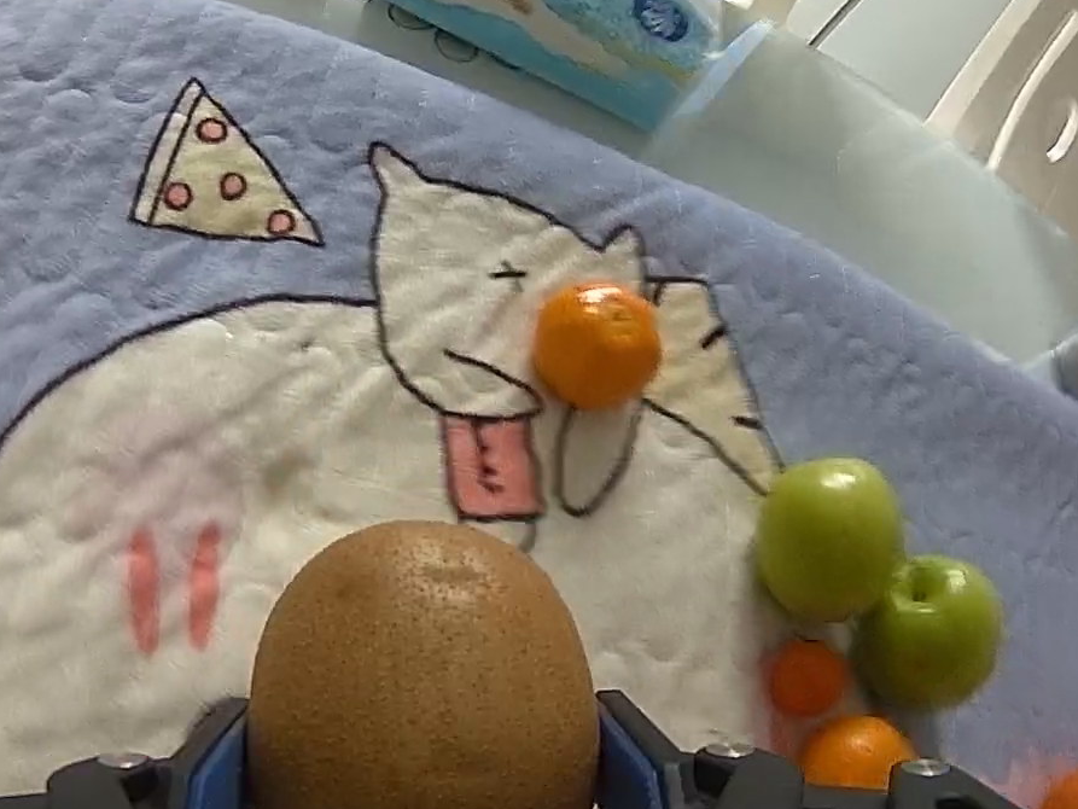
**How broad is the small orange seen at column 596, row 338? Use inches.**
1.4 in

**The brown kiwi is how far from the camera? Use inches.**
4.6 in

